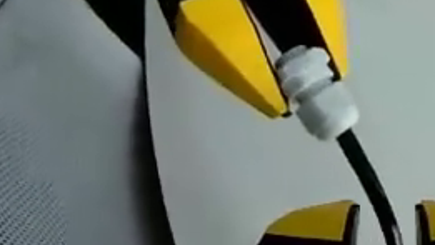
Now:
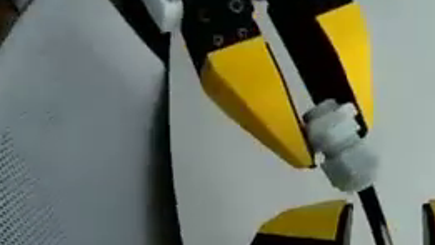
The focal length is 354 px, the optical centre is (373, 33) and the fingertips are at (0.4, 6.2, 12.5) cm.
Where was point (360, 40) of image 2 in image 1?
out of view
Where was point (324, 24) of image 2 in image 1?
out of view
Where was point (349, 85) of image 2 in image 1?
[319, 31]
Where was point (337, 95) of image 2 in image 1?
[308, 41]
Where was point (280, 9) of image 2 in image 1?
out of view
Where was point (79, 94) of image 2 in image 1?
[57, 92]
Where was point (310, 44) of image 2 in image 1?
out of view
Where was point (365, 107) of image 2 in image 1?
[337, 54]
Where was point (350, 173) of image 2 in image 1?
[322, 114]
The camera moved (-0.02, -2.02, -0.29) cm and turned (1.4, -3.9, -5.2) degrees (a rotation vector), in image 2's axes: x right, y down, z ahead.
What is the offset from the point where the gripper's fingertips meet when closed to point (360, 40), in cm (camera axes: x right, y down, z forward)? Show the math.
In image 1: out of view, so can't triangulate
Depth ≈ 14.1 cm
Right of the camera = (x - centre x) * depth / focal length = (360 - 373) * 14.1 / 354 = -0.5 cm
Down from the camera = (y - centre y) * depth / focal length = (40 - 33) * 14.1 / 354 = 0.3 cm
From the fingertips = (right, down, depth) - fingertips = (-0.5, 0.3, 14.1) - (0.4, 6.2, 12.5) = (-0.9, -5.9, 1.6) cm
Is that point where the fingertips would close? no
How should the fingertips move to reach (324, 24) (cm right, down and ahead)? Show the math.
In image 1: out of view, so can't triangulate
Depth ≈ 13.4 cm
Right of the camera = (x - centre x) * depth / focal length = (324 - 373) * 13.4 / 354 = -1.9 cm
Down from the camera = (y - centre y) * depth / focal length = (24 - 33) * 13.4 / 354 = -0.3 cm
From the fingertips = (right, down, depth) - fingertips = (-1.9, -0.3, 13.4) - (0.4, 6.2, 12.5) = (-2.3, -6.5, 0.9) cm
Is that point where the fingertips would close? no
